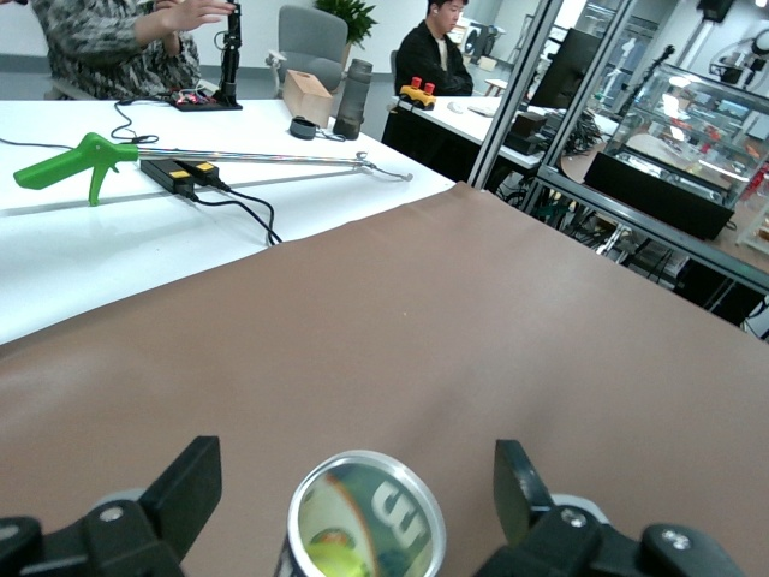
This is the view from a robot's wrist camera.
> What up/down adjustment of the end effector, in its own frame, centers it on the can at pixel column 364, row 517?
7.7 cm down
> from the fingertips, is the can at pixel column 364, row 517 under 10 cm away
nope
